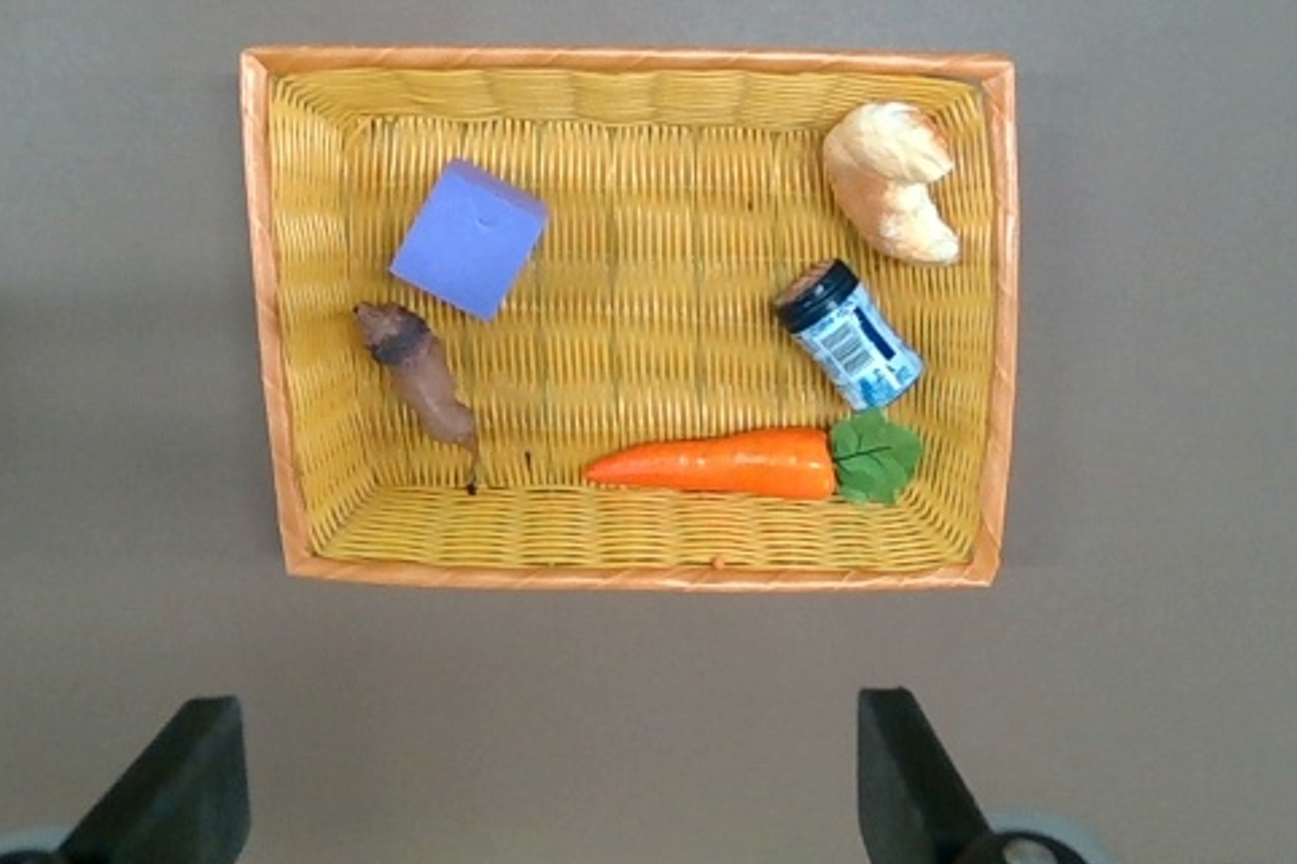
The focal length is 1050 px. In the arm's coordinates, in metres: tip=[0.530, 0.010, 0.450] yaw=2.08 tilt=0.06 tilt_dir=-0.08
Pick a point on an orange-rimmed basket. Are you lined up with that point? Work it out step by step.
Orange-rimmed basket: pixel (273, 324)
Spot straight below the gripper: (622, 305)
Error right in the image: about -0.179 m
Error up in the image: about 0.001 m
Image right, in the arm's axes = (cos(yaw), sin(yaw)) = (cos(2.08), sin(2.08)) = (-0.487, 0.873)
Image up, in the arm's axes = (-sin(yaw), cos(yaw)) = (-0.873, -0.487)
Move = error right * image right + error up * image up = -0.179 * (-0.487, 0.873) + 0.001 * (-0.873, -0.487) = (0.086, -0.157) m
New position = tip + move = (0.530, 0.010) + (0.086, -0.157) = (0.616, -0.147) m
Distance to move = sqrt(0.086^2 + (-0.157)^2) = 0.179 m
Lined up (within 0.02 m)? 0.179 >= 0.02, so no
